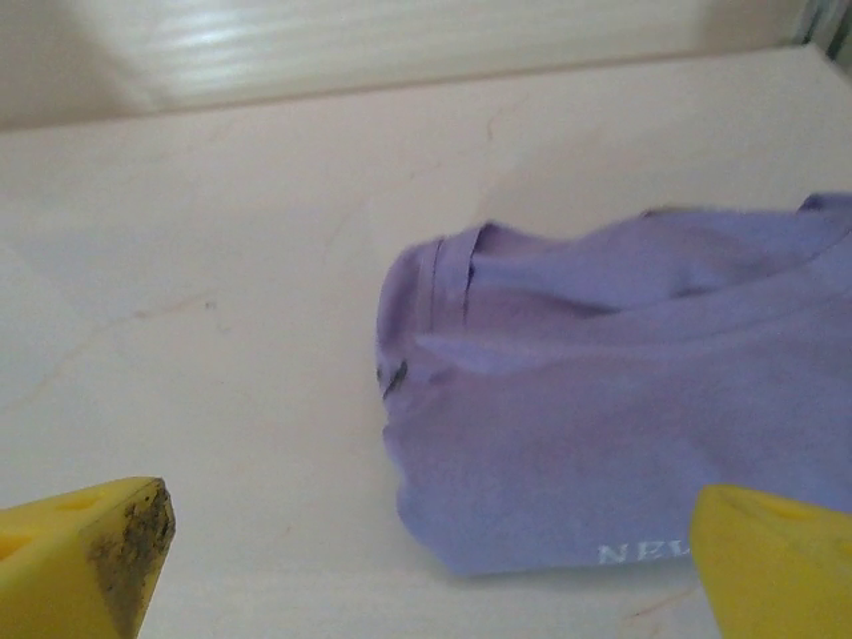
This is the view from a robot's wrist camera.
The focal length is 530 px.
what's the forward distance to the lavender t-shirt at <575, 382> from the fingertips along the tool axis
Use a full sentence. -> Ignoring sideways offset, the lavender t-shirt at <575, 382> is ahead of the fingertips along the tool axis by 85 mm.
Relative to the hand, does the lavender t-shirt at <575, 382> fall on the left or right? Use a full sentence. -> To center on the lavender t-shirt at <575, 382>, the arm must translate right.
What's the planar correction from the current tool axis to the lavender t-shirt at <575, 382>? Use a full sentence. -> To center the lavender t-shirt at <575, 382> on the tool axis, the gripper moves 51 mm right and 29 mm down.
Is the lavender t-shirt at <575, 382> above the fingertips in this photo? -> Yes.
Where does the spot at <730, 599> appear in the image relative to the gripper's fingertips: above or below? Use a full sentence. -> In the image, the spot at <730, 599> is below the gripper's fingertips.
